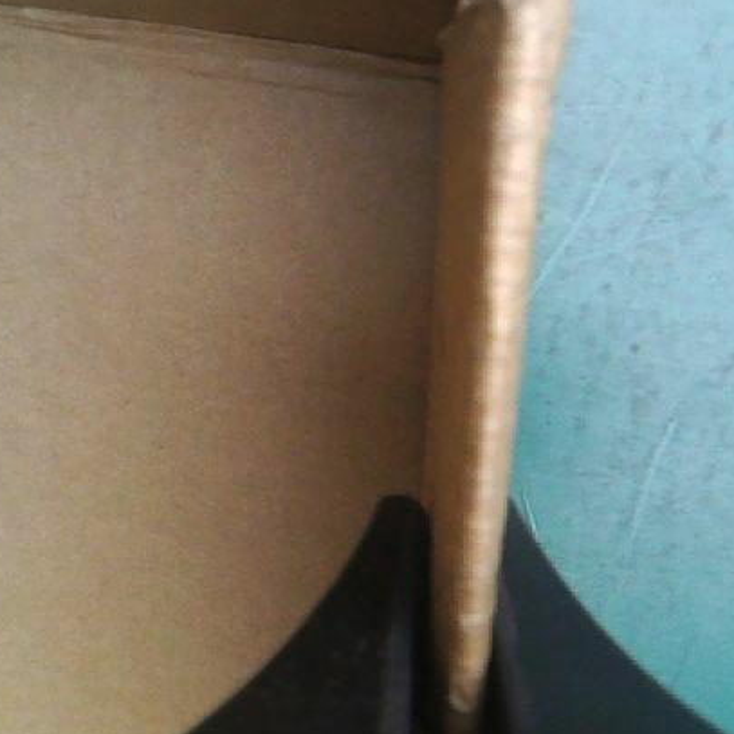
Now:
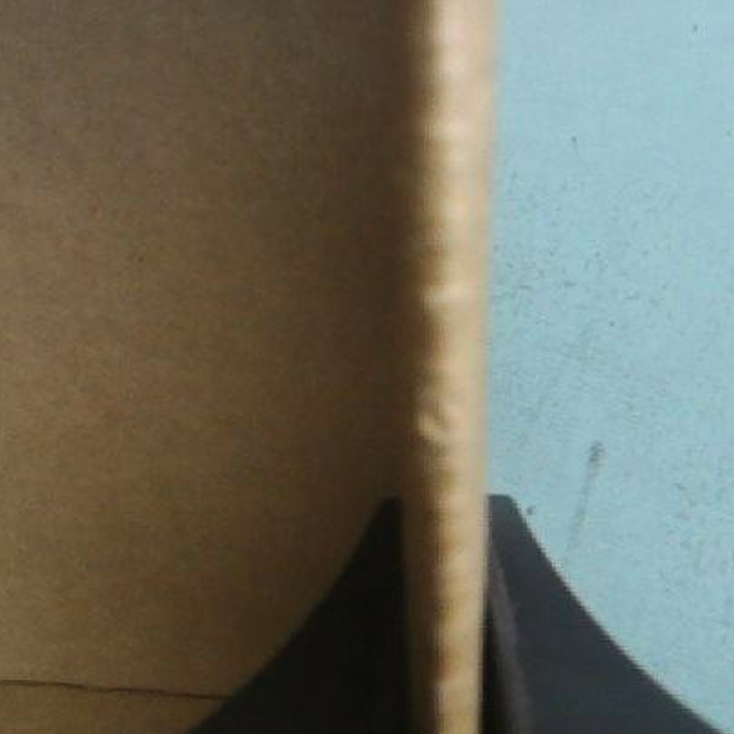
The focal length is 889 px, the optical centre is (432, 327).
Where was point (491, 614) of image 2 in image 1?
on the gripper
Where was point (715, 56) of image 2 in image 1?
out of view
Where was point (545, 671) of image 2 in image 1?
on the gripper
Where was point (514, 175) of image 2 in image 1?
out of view
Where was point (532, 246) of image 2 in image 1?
out of view
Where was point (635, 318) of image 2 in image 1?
out of view
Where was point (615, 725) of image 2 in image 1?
on the gripper
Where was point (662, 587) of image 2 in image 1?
out of view
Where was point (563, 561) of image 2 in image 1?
out of view
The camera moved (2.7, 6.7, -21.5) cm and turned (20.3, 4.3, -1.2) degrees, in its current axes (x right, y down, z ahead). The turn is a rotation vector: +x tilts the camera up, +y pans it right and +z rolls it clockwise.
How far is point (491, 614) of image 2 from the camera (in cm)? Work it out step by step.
Match in image 1: it moves with the camera, so can't triangulate
Depth by eye ≈ 9.0 cm
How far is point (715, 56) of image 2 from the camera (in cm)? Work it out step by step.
Match in image 1: out of view, so can't triangulate
Depth by eye ≈ 43.2 cm
